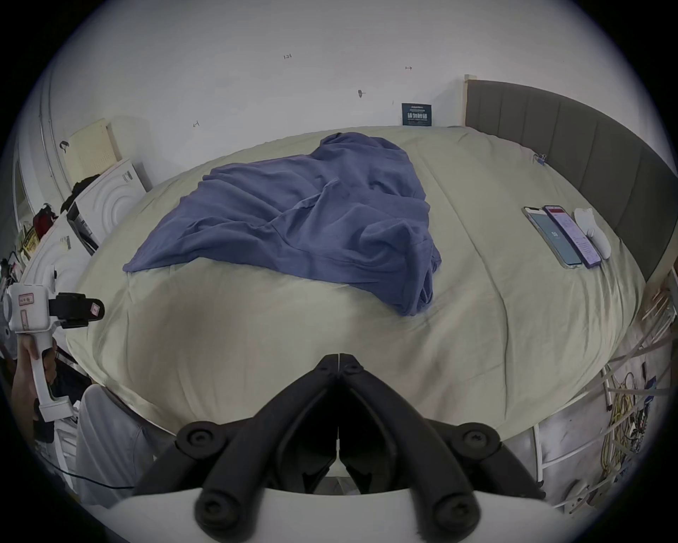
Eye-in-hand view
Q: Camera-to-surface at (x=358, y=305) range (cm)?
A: 18.7 cm
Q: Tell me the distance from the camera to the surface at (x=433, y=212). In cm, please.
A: 26.8 cm
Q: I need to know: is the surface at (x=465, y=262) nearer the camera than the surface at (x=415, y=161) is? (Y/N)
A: Y
